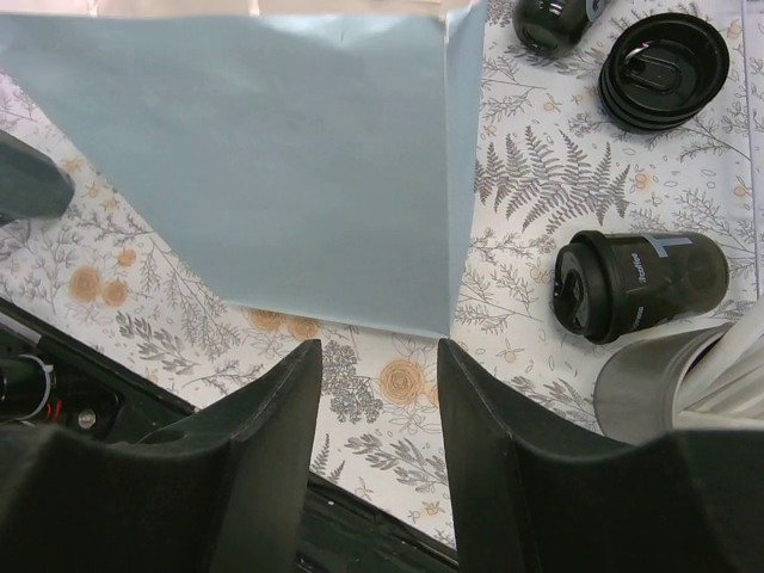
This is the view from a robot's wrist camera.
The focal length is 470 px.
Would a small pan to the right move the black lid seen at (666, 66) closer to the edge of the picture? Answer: No.
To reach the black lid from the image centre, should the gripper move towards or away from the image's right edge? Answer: Towards.
